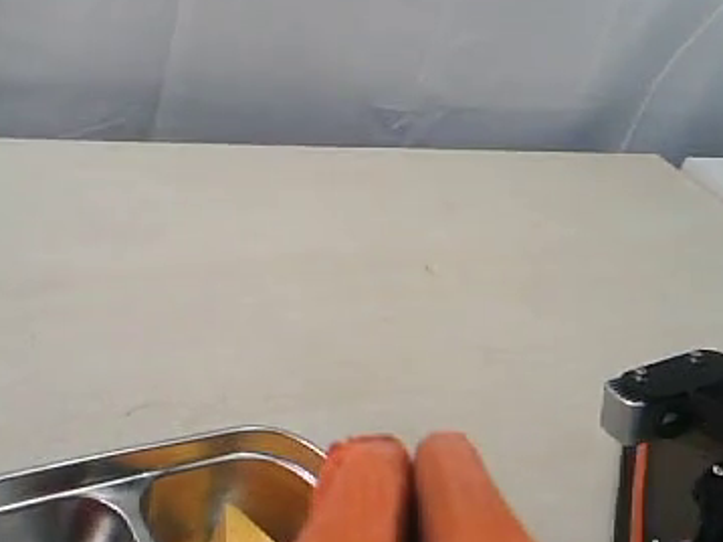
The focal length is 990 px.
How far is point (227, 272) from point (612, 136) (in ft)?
1.931

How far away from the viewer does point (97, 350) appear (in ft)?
1.823

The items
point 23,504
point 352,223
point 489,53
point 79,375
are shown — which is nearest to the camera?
point 23,504

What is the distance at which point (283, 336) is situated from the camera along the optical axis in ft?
2.020

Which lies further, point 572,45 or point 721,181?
point 721,181

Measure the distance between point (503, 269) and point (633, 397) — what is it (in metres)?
0.325

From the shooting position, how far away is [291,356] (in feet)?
1.978

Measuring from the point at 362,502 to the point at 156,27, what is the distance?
71.6 centimetres

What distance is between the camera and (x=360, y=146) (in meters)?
0.936

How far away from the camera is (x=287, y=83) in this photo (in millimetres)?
854

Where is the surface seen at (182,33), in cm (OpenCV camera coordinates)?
(-13.9, -18.5, 77.8)

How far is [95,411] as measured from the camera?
519 mm

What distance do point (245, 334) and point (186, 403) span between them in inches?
2.96

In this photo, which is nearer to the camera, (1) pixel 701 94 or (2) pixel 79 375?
(2) pixel 79 375

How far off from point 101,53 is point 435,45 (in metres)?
0.297

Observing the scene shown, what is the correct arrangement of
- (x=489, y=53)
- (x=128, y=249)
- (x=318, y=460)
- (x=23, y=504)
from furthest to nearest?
(x=489, y=53), (x=128, y=249), (x=318, y=460), (x=23, y=504)

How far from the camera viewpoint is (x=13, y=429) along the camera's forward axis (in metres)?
0.492

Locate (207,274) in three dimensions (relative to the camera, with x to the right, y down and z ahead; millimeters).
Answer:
(-100, 2, 646)

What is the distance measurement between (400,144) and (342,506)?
0.874 metres

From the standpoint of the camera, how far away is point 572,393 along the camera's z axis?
2.175 ft

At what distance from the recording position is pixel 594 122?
106.1cm

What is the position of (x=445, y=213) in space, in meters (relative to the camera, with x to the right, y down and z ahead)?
(0.069, -0.048, 0.818)

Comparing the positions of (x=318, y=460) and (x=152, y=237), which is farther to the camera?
(x=152, y=237)
